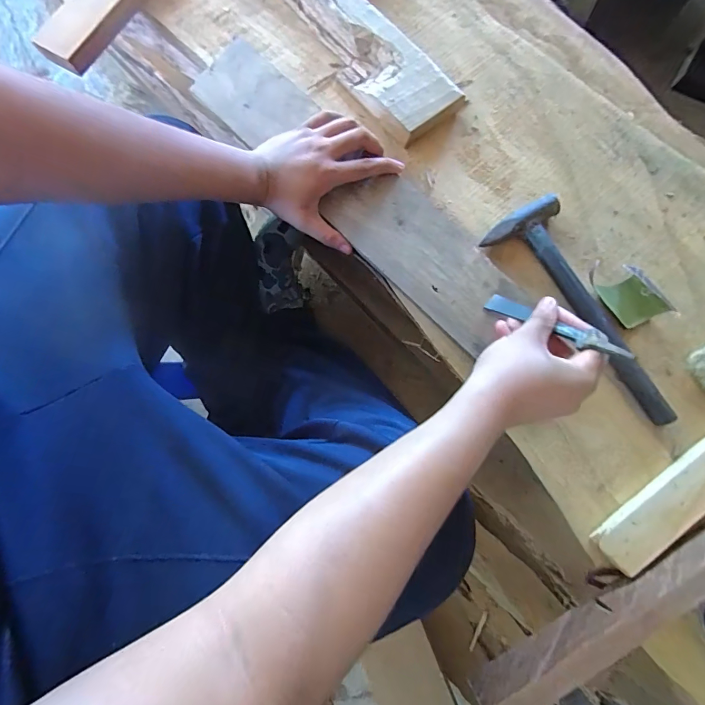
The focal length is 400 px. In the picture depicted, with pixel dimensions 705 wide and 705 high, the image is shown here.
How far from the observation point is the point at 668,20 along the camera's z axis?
0.845 metres

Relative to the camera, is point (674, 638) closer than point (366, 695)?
Yes

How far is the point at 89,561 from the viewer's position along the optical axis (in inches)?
11.65

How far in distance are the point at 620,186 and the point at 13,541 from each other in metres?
0.677

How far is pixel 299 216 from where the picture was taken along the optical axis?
451mm

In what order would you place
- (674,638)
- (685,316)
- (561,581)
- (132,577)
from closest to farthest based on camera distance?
(132,577) → (674,638) → (685,316) → (561,581)

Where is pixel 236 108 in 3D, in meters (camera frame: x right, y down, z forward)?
(-0.140, -0.297, 0.490)

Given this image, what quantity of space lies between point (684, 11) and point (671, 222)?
734mm

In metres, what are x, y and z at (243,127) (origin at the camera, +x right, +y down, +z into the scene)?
(-0.131, -0.270, 0.483)

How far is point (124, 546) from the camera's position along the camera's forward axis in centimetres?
30.6

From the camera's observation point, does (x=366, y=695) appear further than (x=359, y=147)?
Yes

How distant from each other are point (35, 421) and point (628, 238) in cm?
61.6

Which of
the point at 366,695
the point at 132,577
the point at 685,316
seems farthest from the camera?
the point at 366,695

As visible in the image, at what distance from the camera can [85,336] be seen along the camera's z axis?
371mm

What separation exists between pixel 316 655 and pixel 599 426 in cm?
35.1

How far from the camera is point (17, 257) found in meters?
0.379

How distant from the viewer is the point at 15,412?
322 millimetres

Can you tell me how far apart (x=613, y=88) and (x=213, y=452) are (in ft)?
2.322

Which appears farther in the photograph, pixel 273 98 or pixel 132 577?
pixel 273 98

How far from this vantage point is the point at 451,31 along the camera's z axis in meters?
0.534

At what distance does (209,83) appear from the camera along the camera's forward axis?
0.506m

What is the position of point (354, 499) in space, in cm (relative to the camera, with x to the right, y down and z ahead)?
(0.2, 10.2, 27.8)
